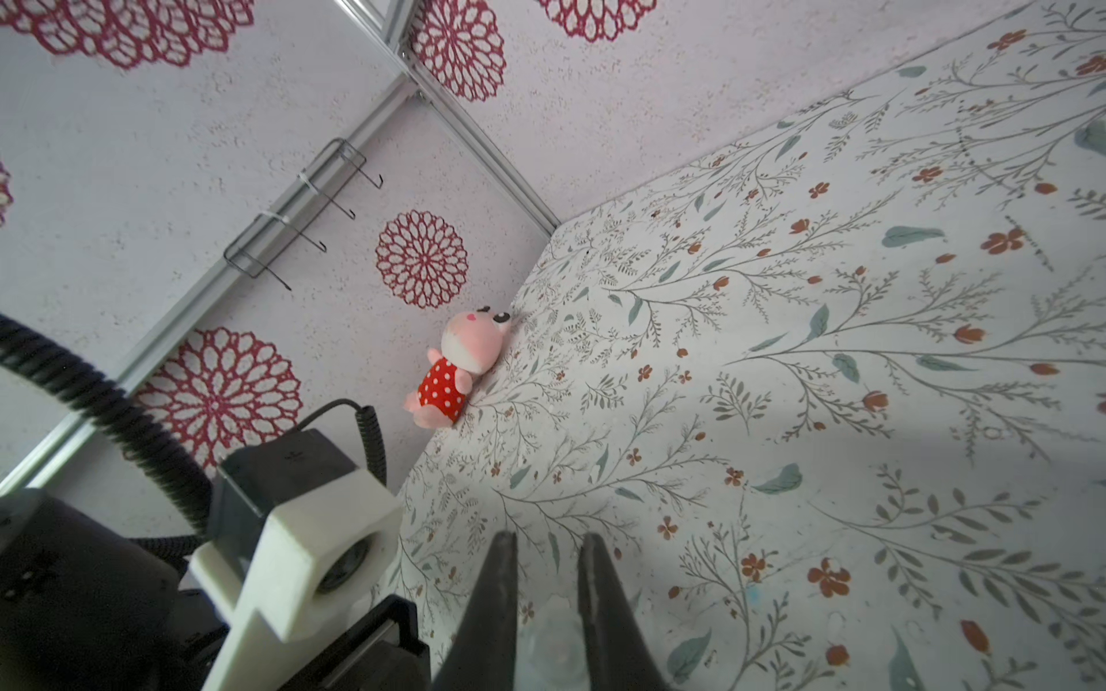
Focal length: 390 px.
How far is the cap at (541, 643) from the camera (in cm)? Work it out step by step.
True span ≈ 1.1 cm
Opposite edges: (518, 643), (583, 643)
Span in pixels = 583 − 518 = 65 px
Distance = focal length × true span / span in pixels = 390 × 1.1 / 65 = 6.6 cm
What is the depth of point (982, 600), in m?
0.152
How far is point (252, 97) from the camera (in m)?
0.578
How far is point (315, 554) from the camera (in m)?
0.094
